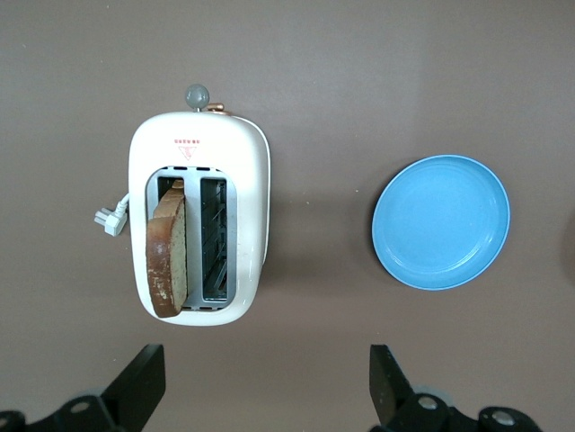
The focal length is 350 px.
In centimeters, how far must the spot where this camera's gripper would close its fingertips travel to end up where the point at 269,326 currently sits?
40.0

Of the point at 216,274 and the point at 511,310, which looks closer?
the point at 216,274

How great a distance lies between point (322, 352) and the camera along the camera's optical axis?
0.562 meters

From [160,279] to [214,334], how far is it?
0.298 m

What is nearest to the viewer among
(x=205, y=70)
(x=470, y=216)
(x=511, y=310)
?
(x=205, y=70)

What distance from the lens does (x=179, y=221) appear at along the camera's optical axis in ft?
1.048

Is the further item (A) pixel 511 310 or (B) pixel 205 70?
(A) pixel 511 310

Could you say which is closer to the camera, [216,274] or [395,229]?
[216,274]

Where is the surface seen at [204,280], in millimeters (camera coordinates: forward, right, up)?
(367, -91, -64)

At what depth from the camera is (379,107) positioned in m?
0.477

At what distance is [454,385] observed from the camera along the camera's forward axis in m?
0.580

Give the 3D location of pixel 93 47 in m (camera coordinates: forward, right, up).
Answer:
(0.453, -0.258, 0.226)

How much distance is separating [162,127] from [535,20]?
0.494 metres

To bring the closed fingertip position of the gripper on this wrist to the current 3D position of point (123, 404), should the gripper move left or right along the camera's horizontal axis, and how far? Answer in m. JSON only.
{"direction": "left", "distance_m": 0.045}

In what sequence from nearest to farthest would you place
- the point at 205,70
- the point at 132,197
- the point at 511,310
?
1. the point at 132,197
2. the point at 205,70
3. the point at 511,310

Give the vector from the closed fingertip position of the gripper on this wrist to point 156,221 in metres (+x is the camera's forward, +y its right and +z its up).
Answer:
(0.124, -0.100, 0.061)

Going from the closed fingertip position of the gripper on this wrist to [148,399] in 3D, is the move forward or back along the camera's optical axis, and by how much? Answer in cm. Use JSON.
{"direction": "back", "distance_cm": 3.0}

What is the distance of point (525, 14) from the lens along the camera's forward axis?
1.487ft

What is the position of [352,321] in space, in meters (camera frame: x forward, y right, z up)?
(0.550, 0.099, -0.161)

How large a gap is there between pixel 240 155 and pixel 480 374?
544mm

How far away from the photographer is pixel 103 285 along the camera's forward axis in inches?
20.82

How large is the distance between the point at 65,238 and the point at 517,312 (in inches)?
27.92

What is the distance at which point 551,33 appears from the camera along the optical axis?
0.459 m

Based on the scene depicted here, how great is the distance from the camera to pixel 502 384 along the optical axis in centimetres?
58.2

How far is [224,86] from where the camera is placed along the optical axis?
18.40 inches

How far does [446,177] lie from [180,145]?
366 mm

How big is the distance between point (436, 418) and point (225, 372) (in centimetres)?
53.1
